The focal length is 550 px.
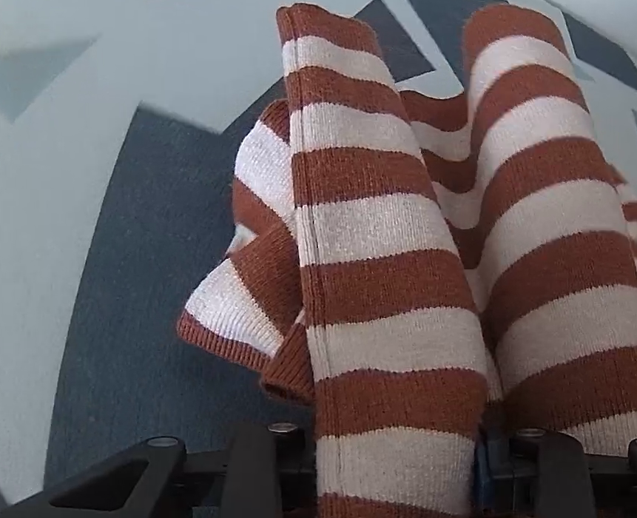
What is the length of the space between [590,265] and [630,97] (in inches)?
13.74

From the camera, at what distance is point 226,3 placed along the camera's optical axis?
249mm

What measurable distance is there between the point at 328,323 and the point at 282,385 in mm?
21

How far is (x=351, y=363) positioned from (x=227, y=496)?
1.63 inches

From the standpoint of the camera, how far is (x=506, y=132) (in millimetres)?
153

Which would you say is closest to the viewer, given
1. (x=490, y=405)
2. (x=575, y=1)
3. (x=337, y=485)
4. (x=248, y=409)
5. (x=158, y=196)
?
(x=337, y=485)

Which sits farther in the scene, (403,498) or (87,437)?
(87,437)

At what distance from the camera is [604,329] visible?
0.370 feet

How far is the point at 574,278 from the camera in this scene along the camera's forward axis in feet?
0.40

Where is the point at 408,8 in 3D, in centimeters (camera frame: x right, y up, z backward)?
(5.0, 15.3, -30.8)

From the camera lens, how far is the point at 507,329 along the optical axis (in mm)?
129

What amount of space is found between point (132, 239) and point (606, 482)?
0.15 meters

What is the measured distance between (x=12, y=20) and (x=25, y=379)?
15.8 centimetres

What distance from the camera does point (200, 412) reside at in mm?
156

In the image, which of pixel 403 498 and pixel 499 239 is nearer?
pixel 403 498

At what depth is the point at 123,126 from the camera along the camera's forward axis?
194 millimetres

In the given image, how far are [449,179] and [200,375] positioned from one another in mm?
99

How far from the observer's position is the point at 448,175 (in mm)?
174

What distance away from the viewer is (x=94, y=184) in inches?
7.05

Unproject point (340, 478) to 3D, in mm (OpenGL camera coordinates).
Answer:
(3, -42, -100)

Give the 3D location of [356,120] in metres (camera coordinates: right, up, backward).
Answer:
(0.010, 0.037, -0.143)

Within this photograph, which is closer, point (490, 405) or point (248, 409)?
point (490, 405)

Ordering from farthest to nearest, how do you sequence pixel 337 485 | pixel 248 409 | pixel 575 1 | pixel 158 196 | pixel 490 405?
1. pixel 575 1
2. pixel 158 196
3. pixel 248 409
4. pixel 490 405
5. pixel 337 485
